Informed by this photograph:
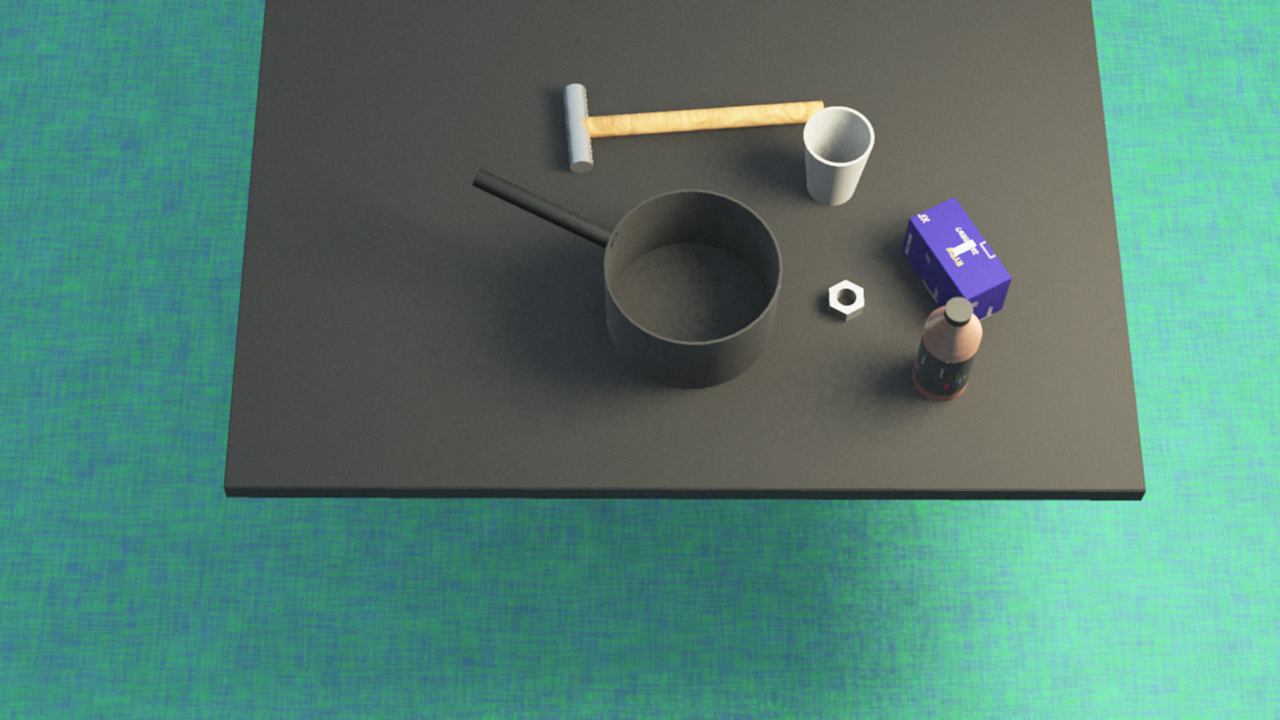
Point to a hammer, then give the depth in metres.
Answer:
(666, 122), 2.824 metres

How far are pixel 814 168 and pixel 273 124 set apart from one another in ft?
2.158

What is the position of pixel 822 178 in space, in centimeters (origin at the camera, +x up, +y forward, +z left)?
(21.2, 274.0, -21.3)

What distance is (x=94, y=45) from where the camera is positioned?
3619 millimetres

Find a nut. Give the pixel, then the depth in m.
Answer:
(847, 292), 2.736 m

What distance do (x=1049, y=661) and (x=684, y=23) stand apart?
1.000m

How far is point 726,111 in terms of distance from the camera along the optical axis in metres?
2.830

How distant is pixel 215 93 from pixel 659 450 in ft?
4.117

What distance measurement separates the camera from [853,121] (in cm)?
274.5

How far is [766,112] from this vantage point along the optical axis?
283.1 cm

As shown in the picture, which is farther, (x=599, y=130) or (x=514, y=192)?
(x=599, y=130)

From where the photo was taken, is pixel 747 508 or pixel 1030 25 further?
pixel 747 508

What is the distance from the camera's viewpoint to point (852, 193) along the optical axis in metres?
2.802

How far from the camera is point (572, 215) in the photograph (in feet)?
8.679

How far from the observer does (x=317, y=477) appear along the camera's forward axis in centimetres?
262.8

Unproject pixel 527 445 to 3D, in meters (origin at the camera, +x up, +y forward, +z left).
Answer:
(-0.096, 2.650, 0.127)

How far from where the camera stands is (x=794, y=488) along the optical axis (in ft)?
8.632

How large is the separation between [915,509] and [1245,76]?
915 millimetres

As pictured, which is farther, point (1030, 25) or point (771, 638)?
point (771, 638)
